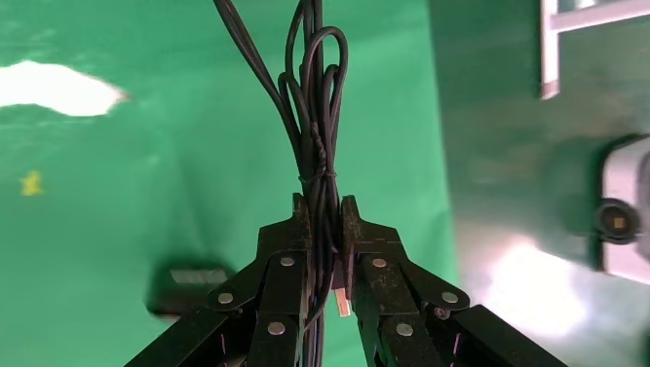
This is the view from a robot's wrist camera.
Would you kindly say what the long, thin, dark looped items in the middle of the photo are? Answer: Black cables or wires
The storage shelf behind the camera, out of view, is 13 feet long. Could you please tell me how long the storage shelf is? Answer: The storage shelf is 13 feet long.
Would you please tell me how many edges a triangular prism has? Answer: A triangular prism has nine edges.
how far is the spot at (192, 288) from the spot at pixel (565, 188) in real life
In cm, please. Round it. Spell it out. Answer: Forty-six centimetres
the depth at the spot at (192, 288)? In cm, please. Round it. Spell it out. Answer: Thirty-two centimetres
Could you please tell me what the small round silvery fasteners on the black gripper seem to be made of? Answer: They seem to be made of metal.
Which has the larger distance to the camera, the spot at pixel (573, 275) or the spot at pixel (164, 27)? Answer: The spot at pixel (573, 275)
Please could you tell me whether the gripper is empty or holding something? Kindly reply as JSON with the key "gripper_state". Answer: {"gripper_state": "holding something"}
